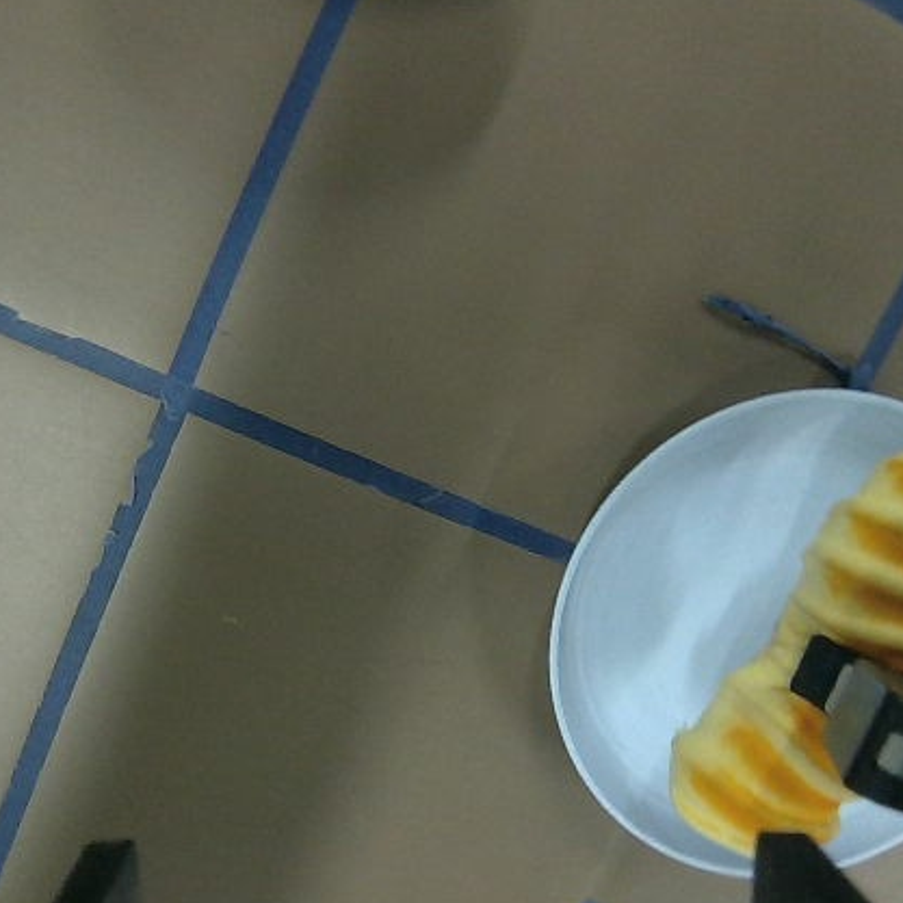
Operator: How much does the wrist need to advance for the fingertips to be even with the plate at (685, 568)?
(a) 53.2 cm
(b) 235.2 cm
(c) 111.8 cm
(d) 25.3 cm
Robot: d
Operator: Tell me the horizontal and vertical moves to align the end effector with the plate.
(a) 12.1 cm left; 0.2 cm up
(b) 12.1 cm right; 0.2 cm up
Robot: b
